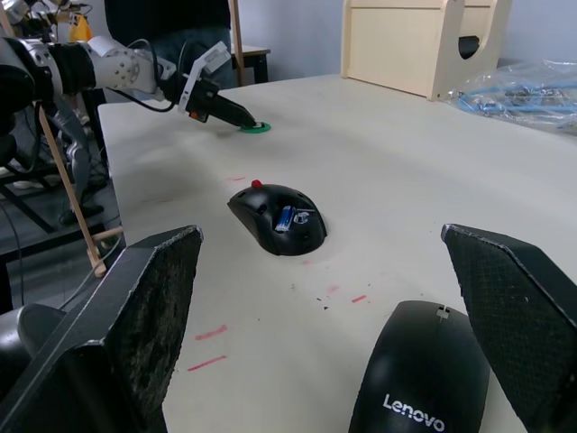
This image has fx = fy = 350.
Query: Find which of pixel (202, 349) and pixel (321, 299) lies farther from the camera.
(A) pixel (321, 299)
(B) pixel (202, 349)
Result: (A)
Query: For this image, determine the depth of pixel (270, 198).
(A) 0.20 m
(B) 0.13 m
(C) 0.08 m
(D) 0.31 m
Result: (D)
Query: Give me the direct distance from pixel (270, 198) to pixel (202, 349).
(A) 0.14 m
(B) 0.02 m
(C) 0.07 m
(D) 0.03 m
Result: (A)
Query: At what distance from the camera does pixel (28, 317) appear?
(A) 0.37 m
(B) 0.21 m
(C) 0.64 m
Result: (A)
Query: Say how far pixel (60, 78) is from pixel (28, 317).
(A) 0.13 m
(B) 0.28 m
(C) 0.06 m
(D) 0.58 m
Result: (B)
